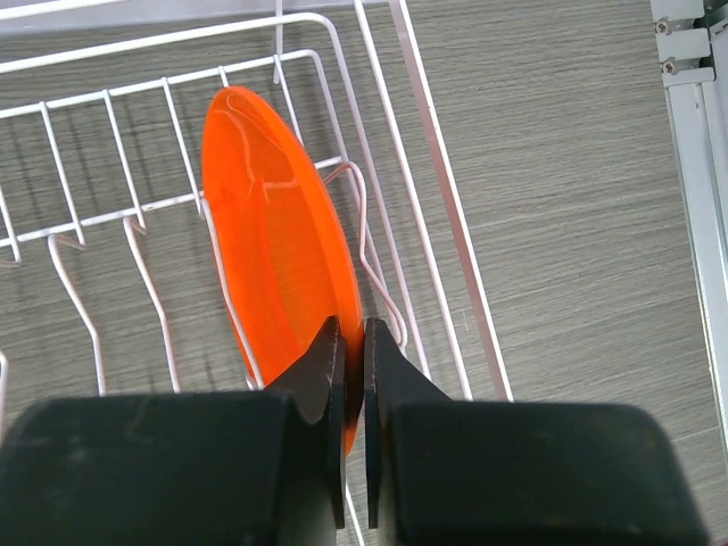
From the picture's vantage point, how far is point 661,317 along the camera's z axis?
1.017 ft

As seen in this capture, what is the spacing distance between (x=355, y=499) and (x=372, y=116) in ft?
0.762

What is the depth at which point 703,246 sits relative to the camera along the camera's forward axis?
333 mm

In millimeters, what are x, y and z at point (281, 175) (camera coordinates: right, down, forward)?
(-31, -35, 162)

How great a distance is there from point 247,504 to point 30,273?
264 millimetres

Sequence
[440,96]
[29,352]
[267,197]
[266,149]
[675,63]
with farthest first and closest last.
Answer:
[675,63], [440,96], [29,352], [267,197], [266,149]

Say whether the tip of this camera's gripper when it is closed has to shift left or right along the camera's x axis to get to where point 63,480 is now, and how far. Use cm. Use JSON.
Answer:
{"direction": "left", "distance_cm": 1.8}

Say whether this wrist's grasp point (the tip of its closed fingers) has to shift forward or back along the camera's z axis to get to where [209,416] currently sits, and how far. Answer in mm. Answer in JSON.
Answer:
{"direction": "back", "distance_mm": 115}

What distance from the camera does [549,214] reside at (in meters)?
0.293

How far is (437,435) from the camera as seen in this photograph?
3.5 centimetres

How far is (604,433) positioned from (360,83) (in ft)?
0.878

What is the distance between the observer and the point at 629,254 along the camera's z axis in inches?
12.00

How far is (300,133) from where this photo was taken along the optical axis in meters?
0.261

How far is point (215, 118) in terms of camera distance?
17.8cm

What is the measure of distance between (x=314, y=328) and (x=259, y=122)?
0.254ft

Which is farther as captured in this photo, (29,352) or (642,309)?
(642,309)

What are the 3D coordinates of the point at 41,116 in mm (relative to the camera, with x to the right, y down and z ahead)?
(-174, -84, 237)

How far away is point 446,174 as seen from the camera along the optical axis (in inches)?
10.81

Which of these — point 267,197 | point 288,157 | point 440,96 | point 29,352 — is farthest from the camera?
point 440,96

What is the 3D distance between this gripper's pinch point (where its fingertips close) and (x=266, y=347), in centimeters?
8.2

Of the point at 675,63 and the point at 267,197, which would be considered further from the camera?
the point at 675,63

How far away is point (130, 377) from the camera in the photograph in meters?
0.246

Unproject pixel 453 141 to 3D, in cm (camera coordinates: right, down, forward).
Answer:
(5.5, -8.2, 27.9)

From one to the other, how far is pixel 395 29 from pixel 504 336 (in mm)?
204

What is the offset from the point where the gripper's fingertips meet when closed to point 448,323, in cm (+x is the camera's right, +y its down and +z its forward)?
(5.0, 1.1, 10.7)

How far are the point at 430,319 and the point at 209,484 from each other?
250 millimetres

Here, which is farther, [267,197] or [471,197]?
[471,197]
